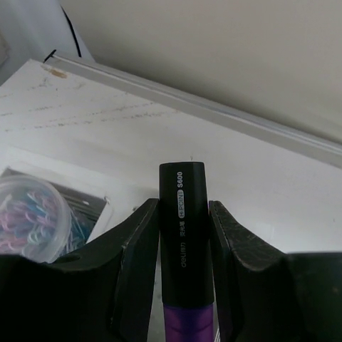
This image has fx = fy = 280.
Euclidean distance, fingertips → the purple highlighter near (182, 242)?
Answer:
2.2 centimeters
